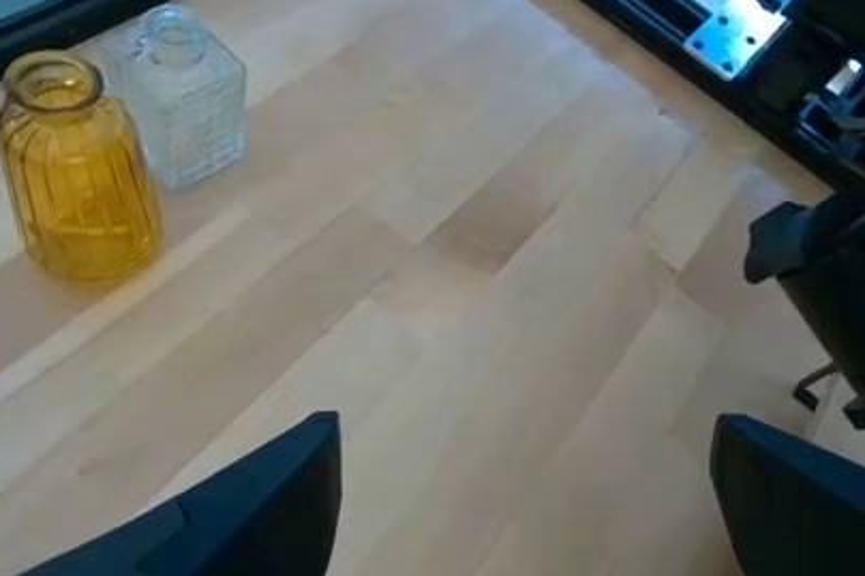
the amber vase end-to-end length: 11.5 centimetres.
